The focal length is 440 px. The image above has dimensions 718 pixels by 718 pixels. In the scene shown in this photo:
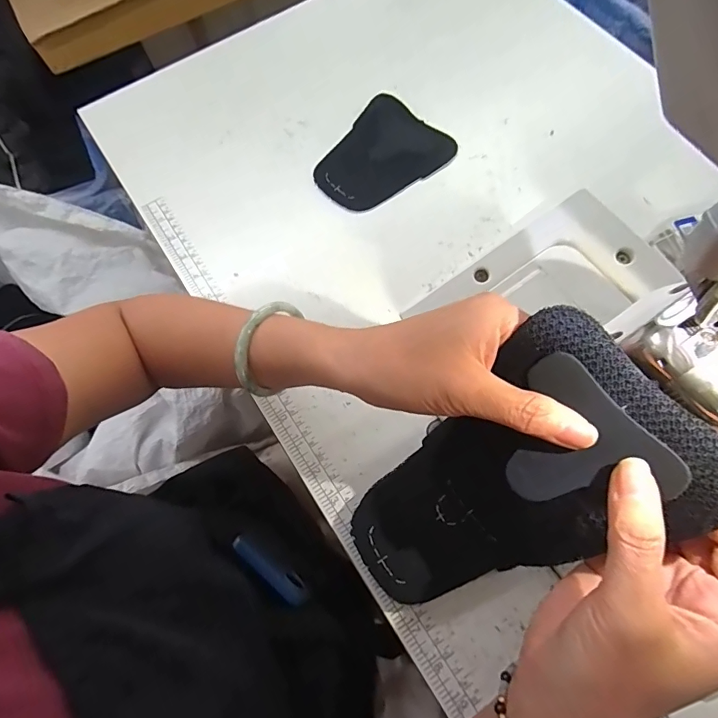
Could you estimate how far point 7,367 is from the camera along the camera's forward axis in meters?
0.226

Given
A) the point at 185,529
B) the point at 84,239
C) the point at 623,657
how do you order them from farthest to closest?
the point at 84,239 > the point at 185,529 > the point at 623,657

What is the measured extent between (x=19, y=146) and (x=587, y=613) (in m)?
0.945

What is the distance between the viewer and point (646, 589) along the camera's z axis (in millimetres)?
161

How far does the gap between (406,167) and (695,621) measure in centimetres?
40.2

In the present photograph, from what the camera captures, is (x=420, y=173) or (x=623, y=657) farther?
(x=420, y=173)

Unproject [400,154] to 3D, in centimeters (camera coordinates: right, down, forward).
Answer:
(4.2, -20.4, 44.0)

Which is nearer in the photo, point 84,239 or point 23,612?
point 23,612

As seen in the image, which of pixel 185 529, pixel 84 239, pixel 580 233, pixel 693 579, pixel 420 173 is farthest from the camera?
pixel 84 239

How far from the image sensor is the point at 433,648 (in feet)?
0.987

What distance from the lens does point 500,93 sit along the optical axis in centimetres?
46.6

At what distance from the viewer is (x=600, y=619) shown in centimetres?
16.7

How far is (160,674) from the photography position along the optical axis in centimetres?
19.8

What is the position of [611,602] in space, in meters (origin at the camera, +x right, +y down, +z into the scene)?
(0.095, 0.092, 0.166)

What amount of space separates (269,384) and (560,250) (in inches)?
10.56

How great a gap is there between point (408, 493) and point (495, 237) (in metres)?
0.248

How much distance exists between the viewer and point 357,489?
33.9 centimetres

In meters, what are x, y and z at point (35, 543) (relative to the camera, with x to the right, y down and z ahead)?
(-0.137, 0.078, 0.187)

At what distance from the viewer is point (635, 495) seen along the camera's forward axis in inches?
6.85

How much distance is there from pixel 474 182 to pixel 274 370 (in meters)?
0.295

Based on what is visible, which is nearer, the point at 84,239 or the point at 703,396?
the point at 703,396

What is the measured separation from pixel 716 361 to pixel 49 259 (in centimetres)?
67.7

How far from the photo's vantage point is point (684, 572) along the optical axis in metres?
0.187
